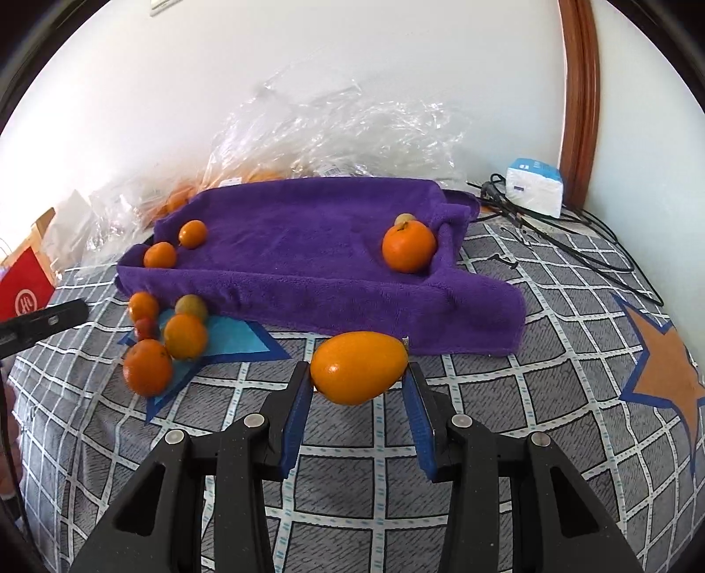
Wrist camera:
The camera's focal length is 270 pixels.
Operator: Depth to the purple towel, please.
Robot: 10.5 inches
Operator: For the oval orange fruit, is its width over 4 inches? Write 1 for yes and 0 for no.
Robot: 0
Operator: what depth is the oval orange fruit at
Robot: 4.0 inches
